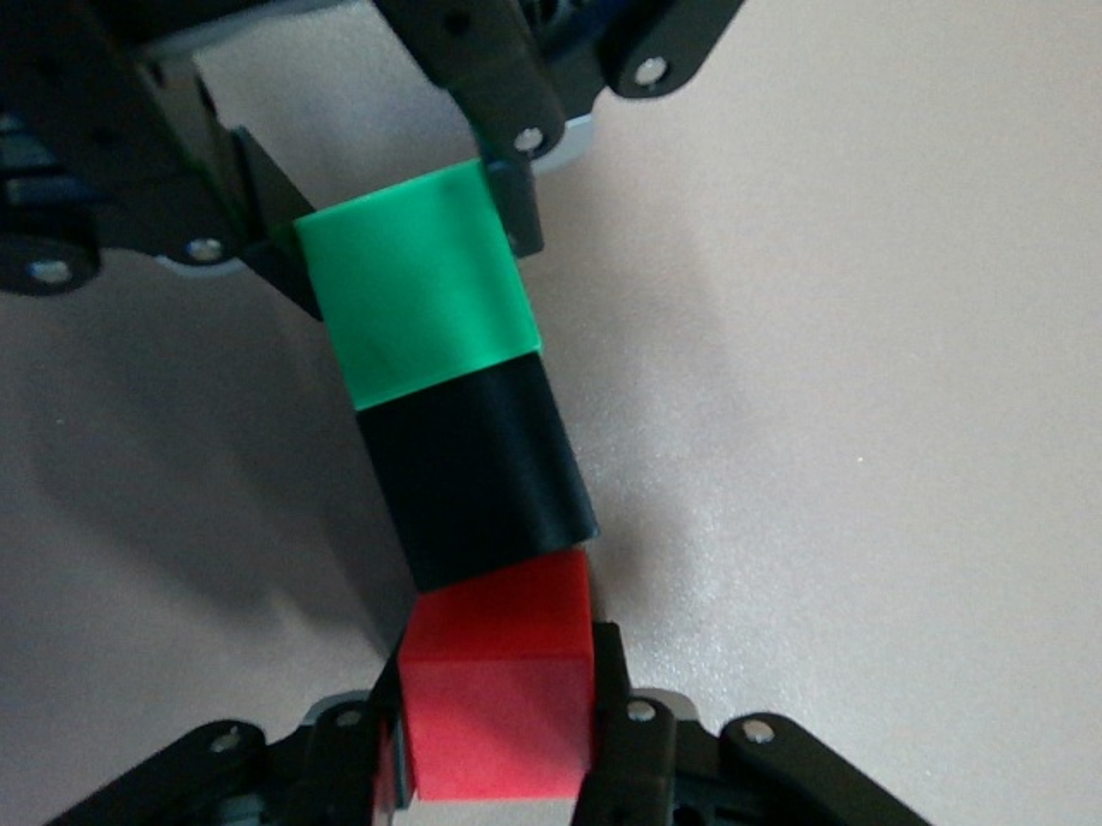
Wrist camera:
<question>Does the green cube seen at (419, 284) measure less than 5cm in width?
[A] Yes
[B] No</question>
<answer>[A] Yes</answer>
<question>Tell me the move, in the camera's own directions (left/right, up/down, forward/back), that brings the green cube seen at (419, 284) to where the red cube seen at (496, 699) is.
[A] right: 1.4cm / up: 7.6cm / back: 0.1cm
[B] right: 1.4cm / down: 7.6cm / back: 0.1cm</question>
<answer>[B] right: 1.4cm / down: 7.6cm / back: 0.1cm</answer>
